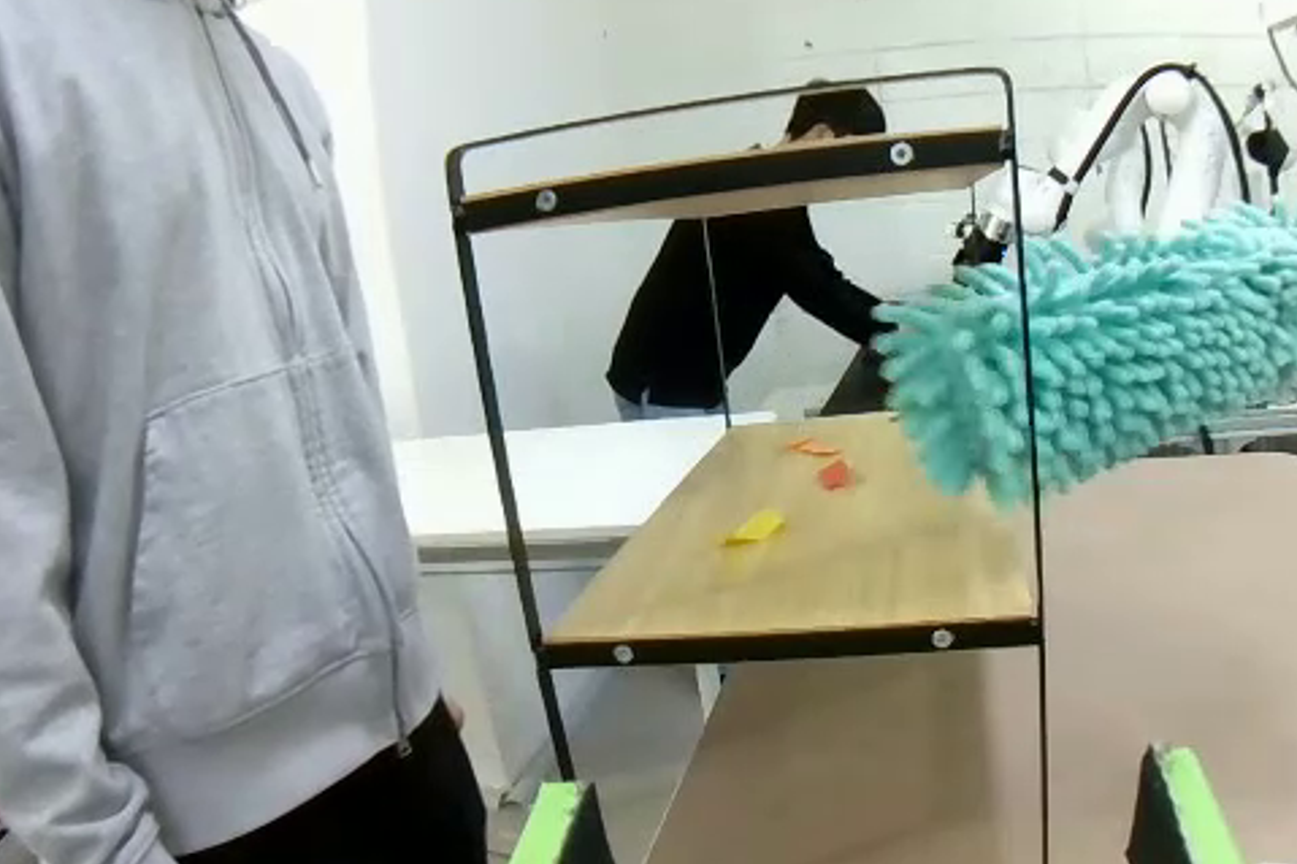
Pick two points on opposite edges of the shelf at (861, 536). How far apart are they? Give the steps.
True size: about 20.1 cm
Edges: (622, 548), (1033, 528)
Size in the image = sqrt((1033 - 622)^2 + (548 - 528)^2) = 411 px
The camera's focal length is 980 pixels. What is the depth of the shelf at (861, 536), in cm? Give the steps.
Depth = focal length * true size / size in the image = 980 * 20.1 / 411 = 47.9 cm
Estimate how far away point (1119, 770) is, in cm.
52.6
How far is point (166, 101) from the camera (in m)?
0.451
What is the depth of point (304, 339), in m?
0.565
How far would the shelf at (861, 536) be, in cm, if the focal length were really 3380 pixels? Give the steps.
Depth = focal length * true size / size in the image = 3380 * 20.1 / 411 = 165.3 cm
